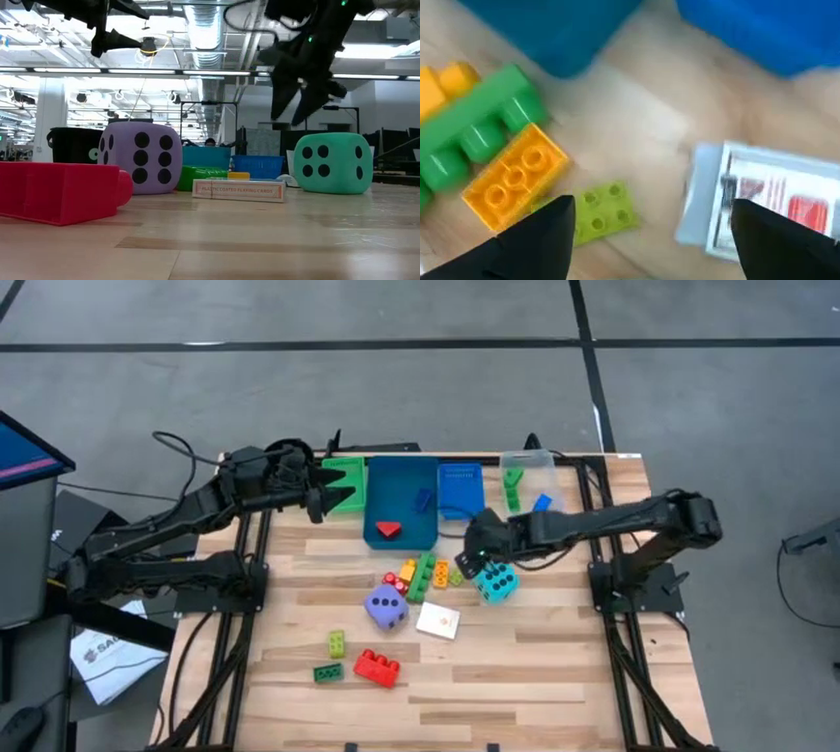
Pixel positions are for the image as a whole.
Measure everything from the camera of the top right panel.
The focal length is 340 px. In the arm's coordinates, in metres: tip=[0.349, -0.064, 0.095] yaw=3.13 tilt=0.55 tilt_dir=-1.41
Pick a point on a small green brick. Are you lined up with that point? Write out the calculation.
Small green brick: pixel (600, 212)
Where the gripper would land: (657, 213)
Offset right in the picture ≈ -0.035 m
Offset up in the picture ≈ 0.001 m
Picture right, in the arm's axes = (cos(yaw), sin(yaw)) = (cos(3.13), sin(3.13)) = (-1.000, 0.012)
Picture up, in the arm's axes = (-sin(yaw), cos(yaw)) = (-0.012, -1.000)
Move = offset right × picture right + offset up × picture up = -0.035 × (-1.000, 0.012) + 0.001 × (-0.012, -1.000) = (0.035, -0.001) m
Goal = tip + move = (0.349, -0.064) + (0.035, -0.001) = (0.384, -0.065) m
Length of the move = √(0.035² + (-0.001)²) = 0.035 m
Lined up (within 0.02 m)? 0.035 ≥ 0.02, so no
